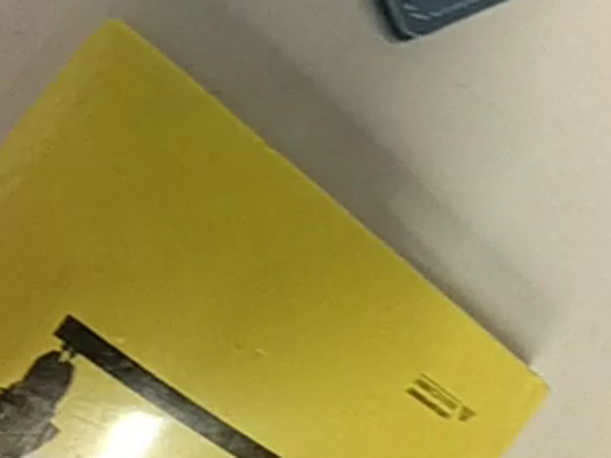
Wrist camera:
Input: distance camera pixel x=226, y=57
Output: 15.8 cm
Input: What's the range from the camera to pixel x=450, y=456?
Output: 17.6 cm
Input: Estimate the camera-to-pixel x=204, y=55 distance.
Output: 15.6 cm
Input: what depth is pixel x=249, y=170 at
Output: 15.0 cm
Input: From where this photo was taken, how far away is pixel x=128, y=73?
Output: 14.1 cm
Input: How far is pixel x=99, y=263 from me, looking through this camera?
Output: 14.4 cm
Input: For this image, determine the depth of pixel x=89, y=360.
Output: 14.5 cm
